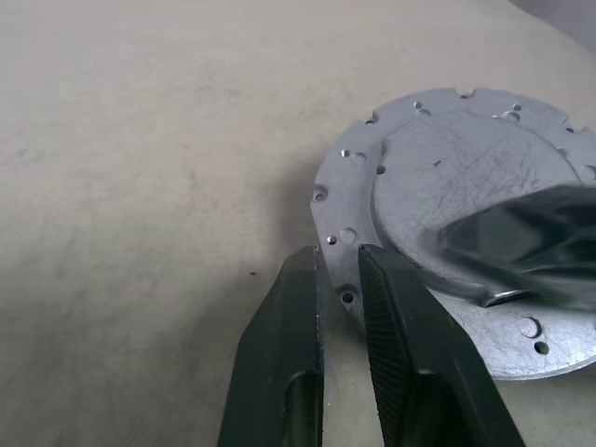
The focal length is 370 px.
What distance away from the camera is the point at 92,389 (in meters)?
0.10

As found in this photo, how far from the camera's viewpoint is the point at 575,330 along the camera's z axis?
3.47 inches

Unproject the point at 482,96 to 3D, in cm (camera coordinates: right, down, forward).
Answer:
(6.9, -4.9, 13.5)

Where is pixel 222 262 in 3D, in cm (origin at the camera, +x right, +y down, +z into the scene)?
(-2.6, 1.2, 12.9)

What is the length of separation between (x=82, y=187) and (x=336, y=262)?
100mm

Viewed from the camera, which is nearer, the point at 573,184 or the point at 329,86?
the point at 573,184

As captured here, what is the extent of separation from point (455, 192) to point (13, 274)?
13.7 cm

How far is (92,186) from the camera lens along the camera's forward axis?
139 mm

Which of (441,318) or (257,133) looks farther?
(257,133)

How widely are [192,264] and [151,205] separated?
0.101 ft

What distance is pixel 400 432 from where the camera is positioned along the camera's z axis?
0.210ft

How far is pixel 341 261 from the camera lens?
10.7 cm

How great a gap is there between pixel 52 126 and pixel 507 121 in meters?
0.18

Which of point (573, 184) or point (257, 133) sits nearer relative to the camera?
point (573, 184)

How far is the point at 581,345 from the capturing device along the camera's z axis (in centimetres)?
8.7

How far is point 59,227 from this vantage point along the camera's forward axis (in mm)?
125

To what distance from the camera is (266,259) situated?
0.436 ft

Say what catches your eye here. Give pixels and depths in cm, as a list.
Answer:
- notched dark grey lid (447, 178): 11.4 cm
